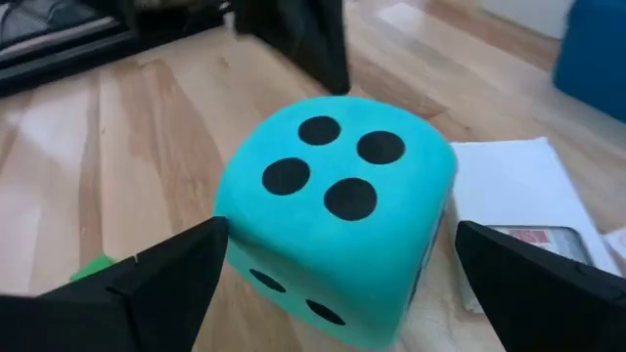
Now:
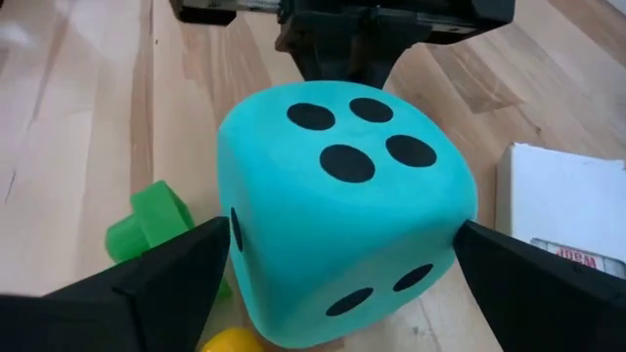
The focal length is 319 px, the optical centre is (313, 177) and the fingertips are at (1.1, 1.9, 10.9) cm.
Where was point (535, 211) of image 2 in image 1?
[482, 199]
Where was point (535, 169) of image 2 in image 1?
[475, 162]
